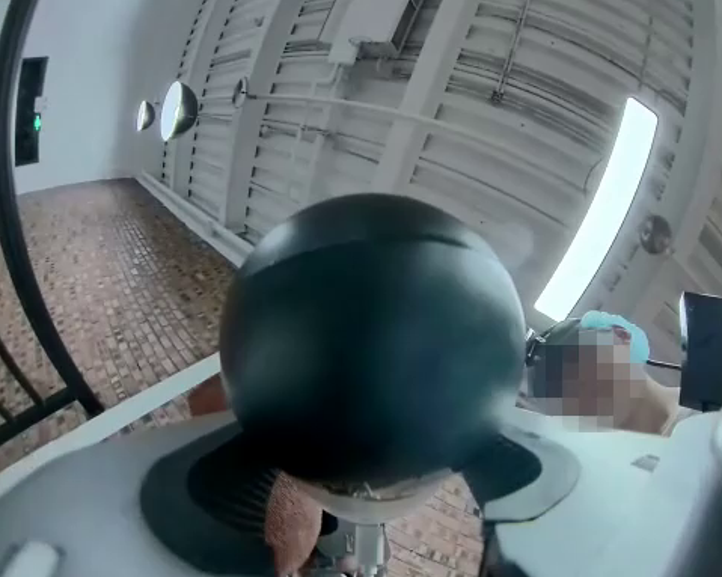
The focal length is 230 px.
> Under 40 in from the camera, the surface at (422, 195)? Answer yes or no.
No.
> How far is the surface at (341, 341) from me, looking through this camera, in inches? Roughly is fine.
3 in.
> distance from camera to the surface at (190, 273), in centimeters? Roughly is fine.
173 cm.
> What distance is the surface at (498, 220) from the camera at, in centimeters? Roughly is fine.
143 cm.
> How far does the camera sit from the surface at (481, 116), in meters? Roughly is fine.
1.26 m.
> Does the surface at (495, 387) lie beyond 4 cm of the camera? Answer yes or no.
Yes.
